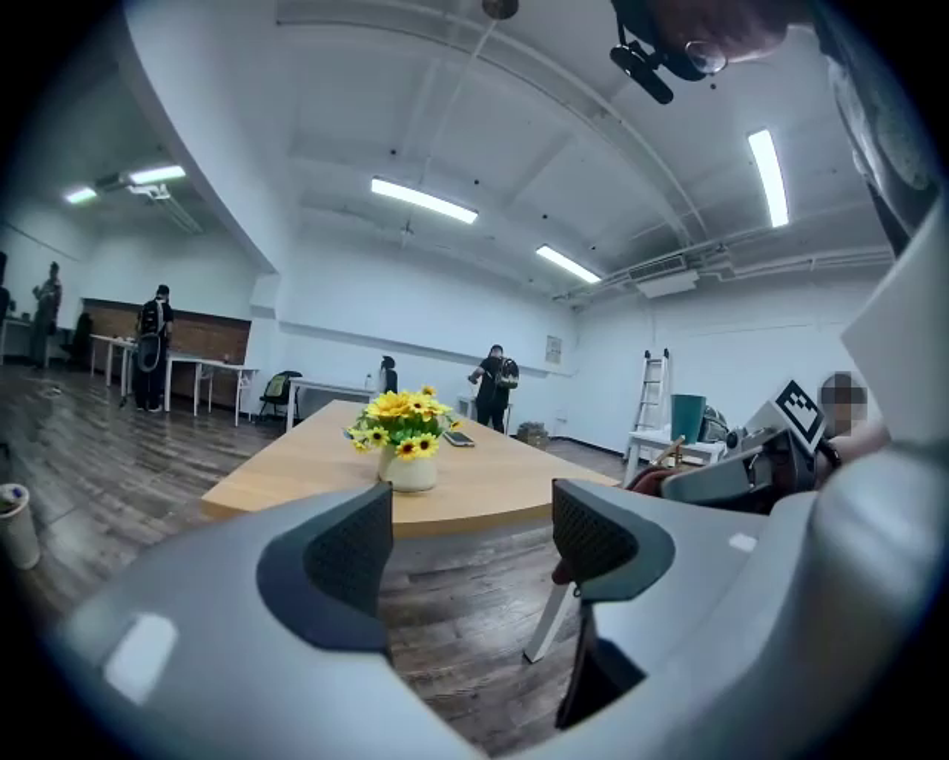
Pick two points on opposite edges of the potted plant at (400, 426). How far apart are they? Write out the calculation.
Physical span ≈ 15.5 cm
Endpoints: (375, 399), (435, 465)
Apparent span = √((435 - 375)² + (465 - 399)²) = 89 px
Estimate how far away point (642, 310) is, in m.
3.477
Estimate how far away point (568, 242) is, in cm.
309.9
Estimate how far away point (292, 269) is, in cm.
259.7
